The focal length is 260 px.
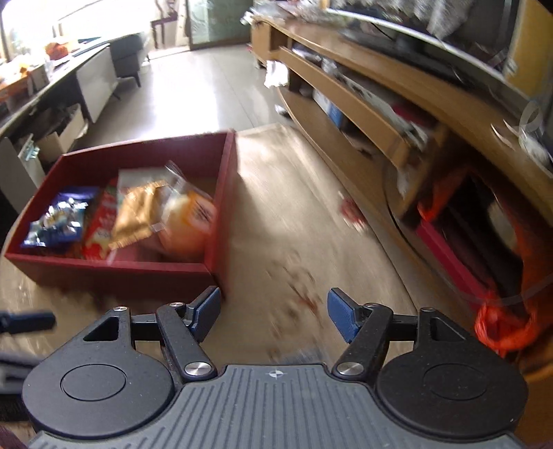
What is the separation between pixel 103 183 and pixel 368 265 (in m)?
0.374

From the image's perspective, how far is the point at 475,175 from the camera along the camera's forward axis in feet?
1.062

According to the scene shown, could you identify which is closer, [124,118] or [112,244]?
[112,244]

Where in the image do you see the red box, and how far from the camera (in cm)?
[221, 207], 21.9 cm

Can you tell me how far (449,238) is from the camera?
398 mm

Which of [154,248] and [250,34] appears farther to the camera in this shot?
[250,34]

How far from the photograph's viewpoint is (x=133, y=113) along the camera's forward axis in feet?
3.507

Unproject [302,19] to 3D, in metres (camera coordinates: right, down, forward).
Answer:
(0.116, -0.947, 0.843)

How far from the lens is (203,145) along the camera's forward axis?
0.289 m

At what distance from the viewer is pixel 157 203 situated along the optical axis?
22.1 cm

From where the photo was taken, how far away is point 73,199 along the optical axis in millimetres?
248

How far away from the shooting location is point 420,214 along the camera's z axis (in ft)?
1.519

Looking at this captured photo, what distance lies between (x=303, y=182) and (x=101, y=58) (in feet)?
4.438

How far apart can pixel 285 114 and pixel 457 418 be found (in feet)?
3.621

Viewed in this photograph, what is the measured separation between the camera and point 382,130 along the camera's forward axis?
1.300 ft

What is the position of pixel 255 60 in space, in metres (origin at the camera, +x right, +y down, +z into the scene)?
(-0.152, -1.270, 1.585)

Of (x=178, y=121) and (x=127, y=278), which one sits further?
(x=178, y=121)

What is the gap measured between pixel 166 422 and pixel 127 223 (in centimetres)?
20.8
